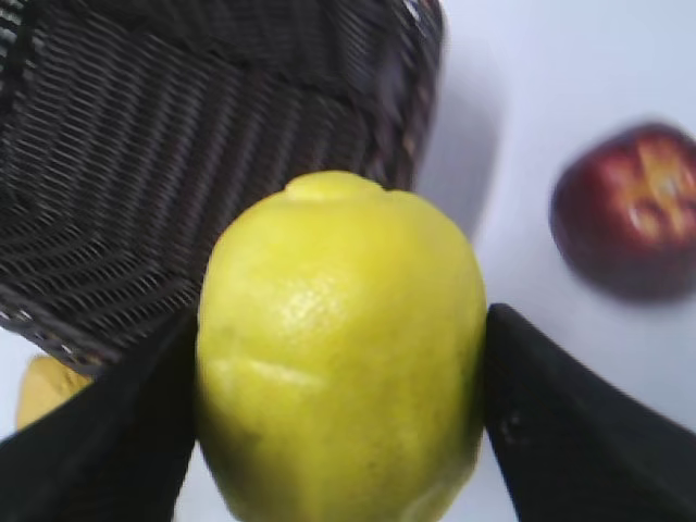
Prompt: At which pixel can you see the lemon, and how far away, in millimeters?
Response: (343, 353), 86 mm

